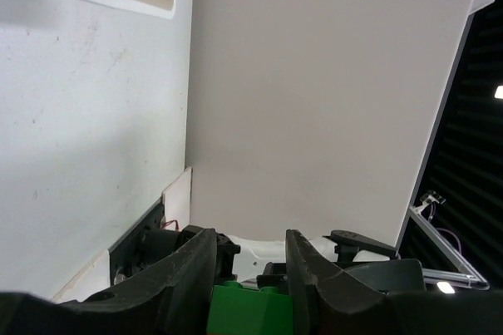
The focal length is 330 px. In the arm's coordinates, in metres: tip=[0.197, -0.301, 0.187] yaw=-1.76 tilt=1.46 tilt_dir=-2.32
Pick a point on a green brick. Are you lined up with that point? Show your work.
Green brick: at (241, 313)
Going straight down, the gripper lands: left of the picture
Gap right in the picture ≈ -0.024 m, after correcting for the viewing angle (in raw pixels, the point is right of the landing spot)
Gap up in the picture ≈ 0.047 m
Picture right, in the arm's axes = (cos(yaw), sin(yaw)) = (cos(-1.76), sin(-1.76)) = (-0.188, -0.982)
Picture up, in the arm's axes = (-sin(yaw), cos(yaw)) = (0.982, -0.188)
Move = gap right × picture right + gap up × picture up = -0.024 × (-0.188, -0.982) + 0.047 × (0.982, -0.188) = (0.051, 0.015) m
New position = tip + move = (0.197, -0.301) + (0.051, 0.015) = (0.248, -0.286) m
Distance to move = √(0.051² + 0.015²) = 0.053 m
Lined up (within 0.02 m)? 0.053 ≥ 0.02, so no
